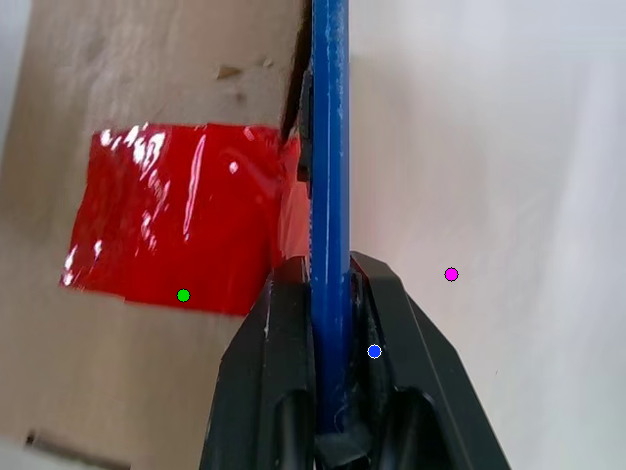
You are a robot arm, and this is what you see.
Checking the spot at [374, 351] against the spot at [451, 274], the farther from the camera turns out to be the spot at [451, 274].
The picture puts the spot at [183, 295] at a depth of 11 cm.
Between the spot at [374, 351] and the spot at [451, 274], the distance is 10 cm.
